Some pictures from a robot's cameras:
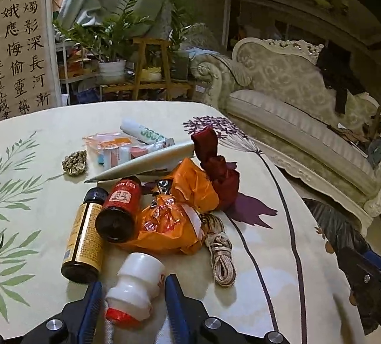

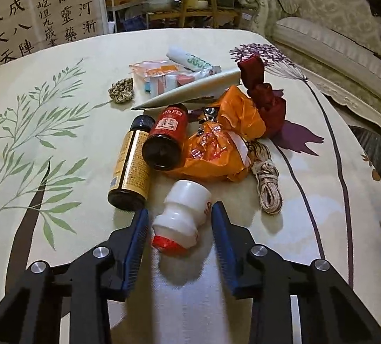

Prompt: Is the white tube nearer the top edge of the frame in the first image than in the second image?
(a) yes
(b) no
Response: b

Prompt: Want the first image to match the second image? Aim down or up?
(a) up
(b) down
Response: b

